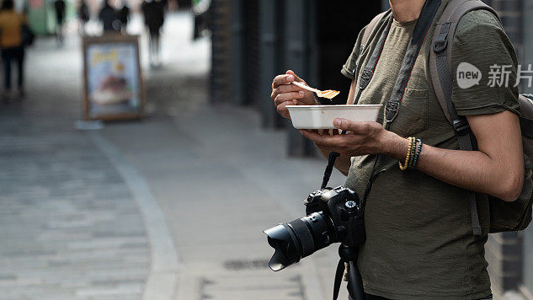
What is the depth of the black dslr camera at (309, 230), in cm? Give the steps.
Opposite edges: (266, 237), (361, 214)
Physical size ≈ 27.3 cm
Size in pixels = √((361 - 266)² + (237 - 214)²) = 98 px
Focal length ≈ 1010 px
Depth = focal length · physical size / size in pixels = 1010 · 27.3 / 98 = 281.4 cm
